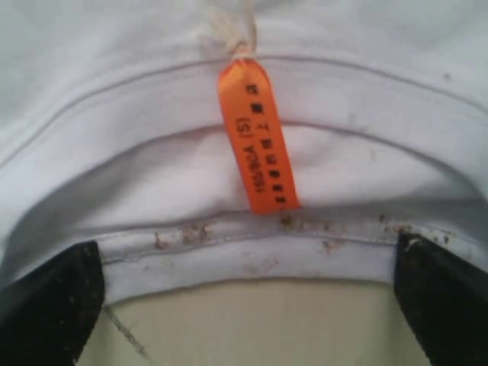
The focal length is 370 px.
Give me the depth of the T-shirt at [117, 159].
Answer:
115 millimetres or so.
For the TCP to reach the small orange tag at [253, 125], what translation is needed in the TCP frame?
Answer:
1 millimetre right, 48 millimetres up and 6 millimetres back in the hand's frame.
Please say whether the T-shirt at [117, 159] lies to the right of the robot's hand.
Answer:
no
